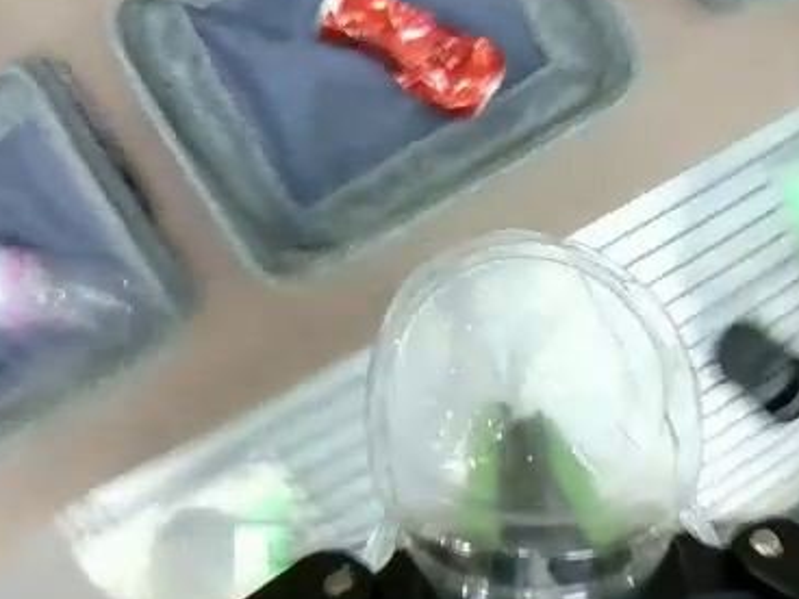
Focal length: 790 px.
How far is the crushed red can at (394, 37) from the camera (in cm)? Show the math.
Physical span ≈ 12.4 cm
Edge pixels: (325, 0), (493, 90)
Span in the image = √((493 - 325)² + (90 - 0)²) = 191 px
Depth = focal length × physical span / span in the image = 790 × 12.4 / 191 = 51.3 cm
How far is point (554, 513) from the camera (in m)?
0.102
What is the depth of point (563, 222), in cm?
59.2
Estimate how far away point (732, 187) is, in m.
0.775
